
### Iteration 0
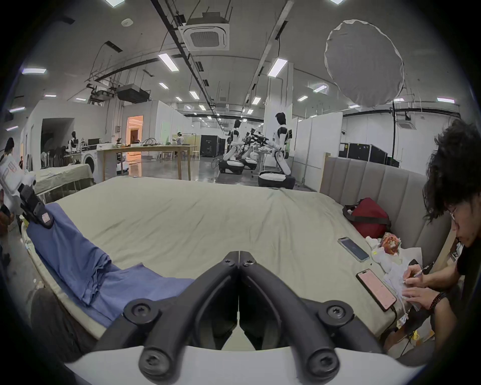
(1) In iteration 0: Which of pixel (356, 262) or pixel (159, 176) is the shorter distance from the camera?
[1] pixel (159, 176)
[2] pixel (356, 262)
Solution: 2

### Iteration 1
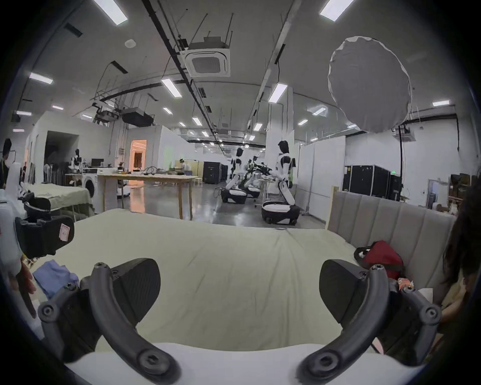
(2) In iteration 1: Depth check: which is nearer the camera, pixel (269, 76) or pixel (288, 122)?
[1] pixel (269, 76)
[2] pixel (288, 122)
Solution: 1
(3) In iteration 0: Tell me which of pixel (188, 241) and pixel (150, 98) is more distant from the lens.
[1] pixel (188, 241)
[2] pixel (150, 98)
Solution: 2
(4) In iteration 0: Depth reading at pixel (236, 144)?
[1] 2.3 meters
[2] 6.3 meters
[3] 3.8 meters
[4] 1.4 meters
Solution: 3
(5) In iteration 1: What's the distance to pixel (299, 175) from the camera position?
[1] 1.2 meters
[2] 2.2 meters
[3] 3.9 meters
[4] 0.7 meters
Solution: 3
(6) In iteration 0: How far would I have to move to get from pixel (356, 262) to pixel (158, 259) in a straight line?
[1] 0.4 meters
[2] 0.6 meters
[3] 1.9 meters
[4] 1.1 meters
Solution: 2
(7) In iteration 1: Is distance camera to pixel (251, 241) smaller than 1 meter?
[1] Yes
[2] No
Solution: 1
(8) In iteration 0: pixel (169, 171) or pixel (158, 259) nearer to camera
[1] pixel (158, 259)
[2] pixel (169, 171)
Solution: 1
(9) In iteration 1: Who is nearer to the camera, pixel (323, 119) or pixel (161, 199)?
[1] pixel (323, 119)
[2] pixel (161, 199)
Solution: 2
